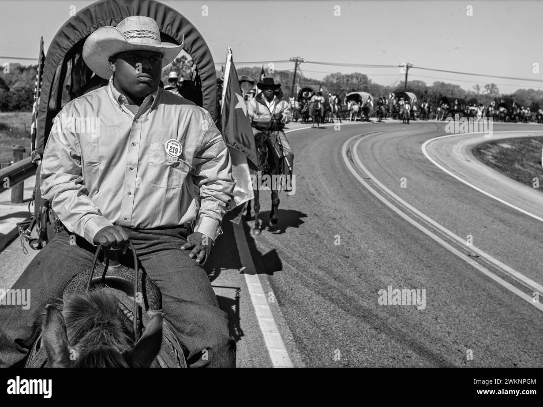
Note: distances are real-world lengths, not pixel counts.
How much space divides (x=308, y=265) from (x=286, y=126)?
27993mm

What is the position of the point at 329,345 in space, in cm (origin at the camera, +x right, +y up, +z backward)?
(54, -132, -532)

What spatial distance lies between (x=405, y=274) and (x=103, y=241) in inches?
219

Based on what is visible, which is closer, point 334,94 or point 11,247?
point 11,247

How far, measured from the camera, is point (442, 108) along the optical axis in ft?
201

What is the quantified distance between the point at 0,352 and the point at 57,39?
4.35 m

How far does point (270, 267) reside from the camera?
7738mm

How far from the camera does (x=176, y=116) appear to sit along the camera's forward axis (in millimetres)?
3584

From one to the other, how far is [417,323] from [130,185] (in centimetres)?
386

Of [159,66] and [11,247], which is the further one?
[11,247]

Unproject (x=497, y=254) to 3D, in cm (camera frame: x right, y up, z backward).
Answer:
(371, -84, -938)

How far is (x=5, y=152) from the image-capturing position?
1830 centimetres

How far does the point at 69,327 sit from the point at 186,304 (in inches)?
30.1

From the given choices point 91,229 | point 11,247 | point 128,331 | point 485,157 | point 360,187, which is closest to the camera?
point 128,331

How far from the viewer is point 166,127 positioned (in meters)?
3.53

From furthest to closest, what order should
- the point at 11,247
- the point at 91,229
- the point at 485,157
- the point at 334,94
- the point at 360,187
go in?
the point at 334,94 → the point at 485,157 → the point at 360,187 → the point at 11,247 → the point at 91,229

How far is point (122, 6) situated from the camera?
21.3ft

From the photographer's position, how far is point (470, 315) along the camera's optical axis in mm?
6456

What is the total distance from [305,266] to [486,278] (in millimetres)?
2536

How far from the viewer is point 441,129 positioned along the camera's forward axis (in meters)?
41.1

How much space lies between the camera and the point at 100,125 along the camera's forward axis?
11.3ft

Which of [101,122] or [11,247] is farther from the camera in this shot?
[11,247]

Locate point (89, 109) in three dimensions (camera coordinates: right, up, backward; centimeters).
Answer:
(-113, 58, -353)
